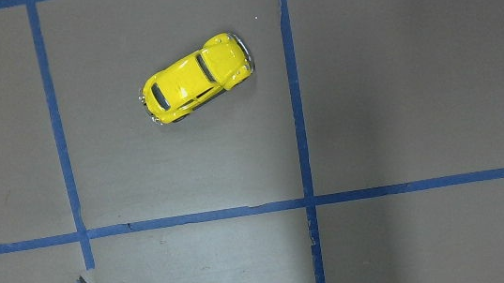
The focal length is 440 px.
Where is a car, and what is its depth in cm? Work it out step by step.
Pixel: (198, 79)
Edges: (147, 110), (245, 47)
Size in pixels = √((245 - 147)² + (110 - 47)²) = 117 px
True size ≈ 11.1 cm
Depth = focal length · true size / size in pixels = 440 · 11.1 / 117 = 41.7 cm
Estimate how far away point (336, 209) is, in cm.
45.1
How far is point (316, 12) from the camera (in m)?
0.419
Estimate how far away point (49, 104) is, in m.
0.435
